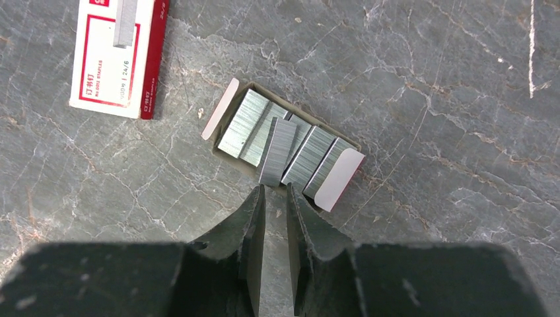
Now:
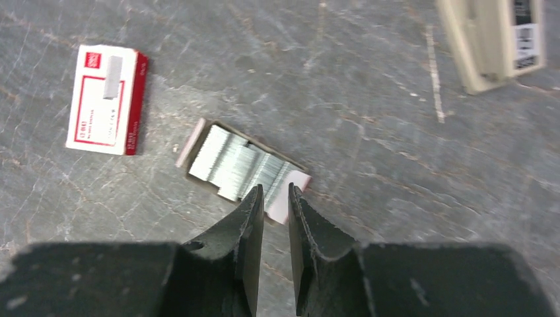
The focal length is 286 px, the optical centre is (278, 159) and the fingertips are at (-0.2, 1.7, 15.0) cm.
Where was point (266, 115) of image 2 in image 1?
[313, 78]
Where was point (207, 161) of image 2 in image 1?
[240, 134]
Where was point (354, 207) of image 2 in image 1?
[410, 195]
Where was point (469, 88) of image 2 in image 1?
out of view
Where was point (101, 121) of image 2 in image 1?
[111, 76]
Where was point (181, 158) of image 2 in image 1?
[208, 128]
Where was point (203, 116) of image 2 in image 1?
[235, 75]
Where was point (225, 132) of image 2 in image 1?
[262, 98]
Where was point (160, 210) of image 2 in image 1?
[181, 186]
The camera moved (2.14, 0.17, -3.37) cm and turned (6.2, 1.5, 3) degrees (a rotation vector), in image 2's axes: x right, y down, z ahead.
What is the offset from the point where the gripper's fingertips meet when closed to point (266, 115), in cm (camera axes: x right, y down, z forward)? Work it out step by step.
Match in image 1: (313, 78)
Lens distortion: small
With the camera's turn undone = (313, 78) rotated by (-6.2, -1.5, -3) degrees = (301, 109)
Disparity in x = 301 − 266 = 35 px
Pixels from centre = 301 − 278 = 23 px
Depth = (focal length × move right − pixels from centre × move ahead) / disparity = (286 × 2.14 − 23 × (-3.37)) / 35 = (612.04 − (-77.51)) / 35 = 689.55 / 35 = 19.7 cm
Right of the camera = (x − centre x) × depth / focal length = (266 − 278) × 19.7 / 286 = -0.8 cm
Down from the camera = (y − centre y) × depth / focal length = (115 − 159) × 19.7 / 286 = -3.0 cm
Offset = (right, down, depth) − fingertips = (-0.8, -3.0, 19.7) − (-0.2, 1.7, 15.0) = (-0.6, -4.7, 4.7) cm
Between the fingers? no
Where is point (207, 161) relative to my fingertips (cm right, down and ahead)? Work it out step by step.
Match in image 1: (240, 134)
Lens distortion: small
With the camera's turn undone = (240, 134) rotated by (-6.2, -1.5, -3) degrees = (232, 167)
Disparity in x = 232 − 207 = 25 px
Pixels from centre = 232 − 278 = -46 px
Depth = (focal length × move right − pixels from centre × move ahead) / disparity = (286 × 2.14 − (-46) × (-3.37)) / 25 = (612.04 − 155.02) / 25 = 457.02 / 25 = 18.3 cm
Right of the camera = (x − centre x) × depth / focal length = (207 − 278) × 18.3 / 286 = -4.5 cm
Down from the camera = (y − centre y) × depth / focal length = (161 − 159) × 18.3 / 286 = 0.1 cm
Offset = (right, down, depth) − fingertips = (-4.5, 0.1, 18.3) − (-0.2, 1.7, 15.0) = (-4.3, -1.6, 3.3) cm
Between the fingers? no
